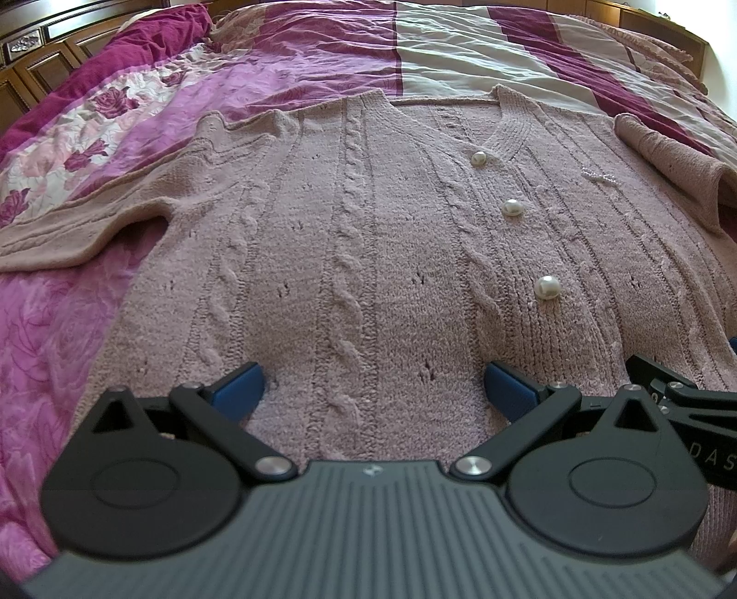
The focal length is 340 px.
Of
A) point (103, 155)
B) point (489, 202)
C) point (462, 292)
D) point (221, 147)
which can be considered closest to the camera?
point (462, 292)

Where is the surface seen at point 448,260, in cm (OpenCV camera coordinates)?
(4.1, -1.3, 18.3)

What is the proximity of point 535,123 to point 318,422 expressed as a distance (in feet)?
1.130

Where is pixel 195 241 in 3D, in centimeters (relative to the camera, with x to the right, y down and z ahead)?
(-11.4, -2.7, 19.8)

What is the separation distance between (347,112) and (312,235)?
204 mm

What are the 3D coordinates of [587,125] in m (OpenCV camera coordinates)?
(0.246, -0.182, 0.306)

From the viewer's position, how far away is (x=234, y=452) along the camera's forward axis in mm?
62

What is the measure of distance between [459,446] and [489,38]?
803 mm

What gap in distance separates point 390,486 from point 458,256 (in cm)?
14.7

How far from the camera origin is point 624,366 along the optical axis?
0.135 meters

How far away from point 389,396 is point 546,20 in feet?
3.564

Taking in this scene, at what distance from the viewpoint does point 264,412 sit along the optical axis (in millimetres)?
129

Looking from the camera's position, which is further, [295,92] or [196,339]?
[295,92]

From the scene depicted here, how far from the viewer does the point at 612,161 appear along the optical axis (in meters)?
0.260

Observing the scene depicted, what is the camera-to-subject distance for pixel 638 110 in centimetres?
37.6

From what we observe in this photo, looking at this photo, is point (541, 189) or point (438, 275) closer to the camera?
point (438, 275)

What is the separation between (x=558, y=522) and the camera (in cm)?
3.9

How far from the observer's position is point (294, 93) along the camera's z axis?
407mm

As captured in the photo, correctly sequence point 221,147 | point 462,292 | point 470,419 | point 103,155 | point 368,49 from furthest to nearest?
point 368,49 → point 103,155 → point 221,147 → point 462,292 → point 470,419

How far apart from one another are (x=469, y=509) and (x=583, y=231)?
0.671 feet

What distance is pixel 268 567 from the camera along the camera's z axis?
0.034 m

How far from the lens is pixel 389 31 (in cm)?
63.4
